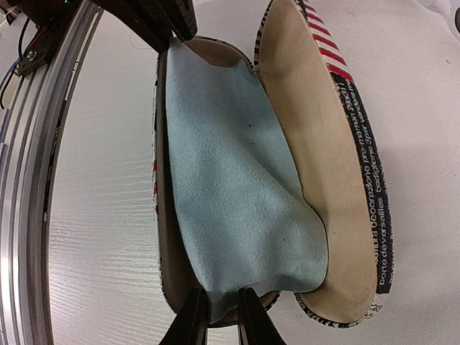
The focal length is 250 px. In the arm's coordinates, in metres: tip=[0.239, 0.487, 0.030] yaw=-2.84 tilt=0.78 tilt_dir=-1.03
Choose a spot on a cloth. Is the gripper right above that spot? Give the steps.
Cloth: pixel (237, 201)
Going straight down, the gripper lands at: (223, 299)
Offset right in the image ≈ 0.006 m
Offset up in the image ≈ 0.041 m
Image right, in the arm's axes = (cos(yaw), sin(yaw)) = (cos(-2.84), sin(-2.84)) = (-0.955, -0.297)
Image up, in the arm's axes = (-sin(yaw), cos(yaw)) = (0.297, -0.955)
Move = offset right * image right + offset up * image up = 0.006 * (-0.955, -0.297) + 0.041 * (0.297, -0.955) = (0.006, -0.041) m
Goal = tip + move = (0.239, 0.487) + (0.006, -0.041) = (0.245, 0.446) m
Distance to move = sqrt(0.006^2 + (-0.041)^2) = 0.041 m
Lined up (within 0.02 m)? 0.041 >= 0.02, so no
